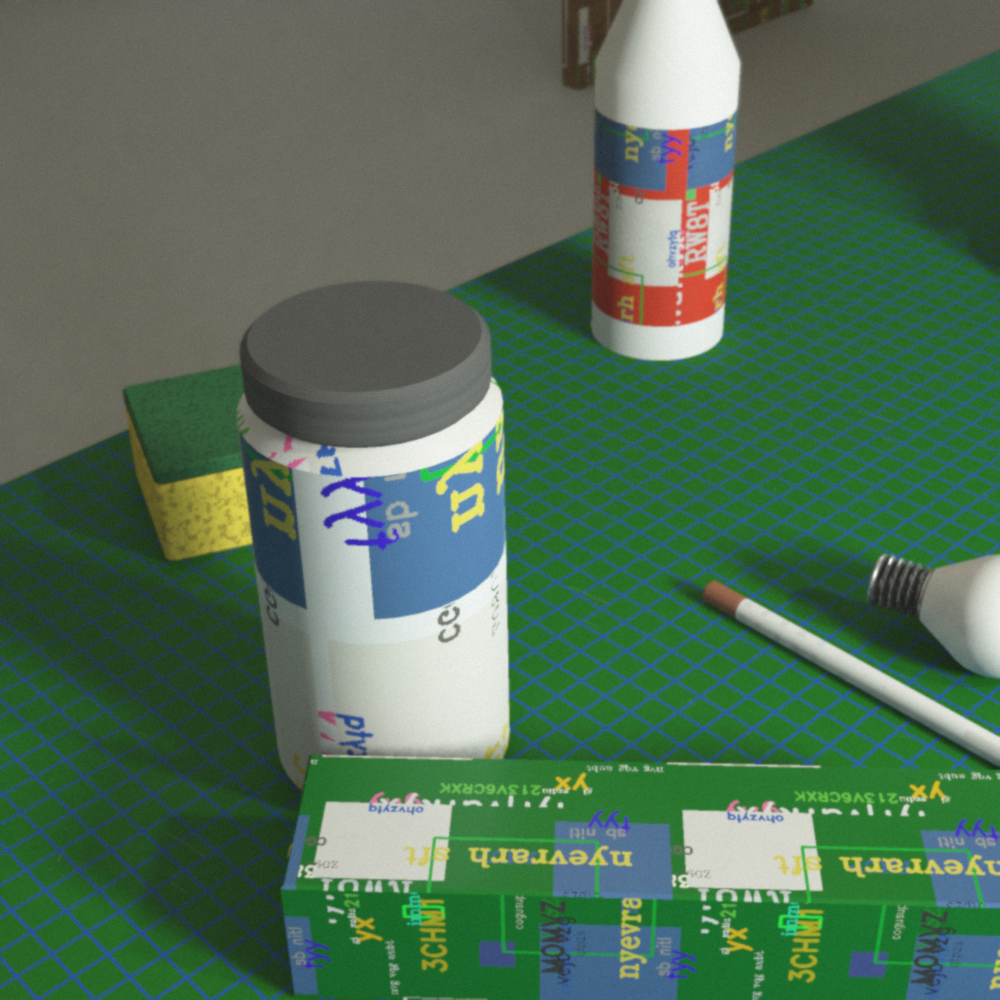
How far is the surface at 476,439 from me, looking through this camera? Tell me briefly.
=> I'd estimate 39.1 centimeters.
Depth to the jar at 377,523, please. Tell me briefly.
=> Approximately 38.7 centimeters.
the depth at the bulb at 947,605? Tell me briefly.
=> Roughly 48.2 centimeters.
Distance from camera: which is greater, the surface at 911,988 or the surface at 75,74? Tell me briefly.
=> The more distant is the surface at 75,74.
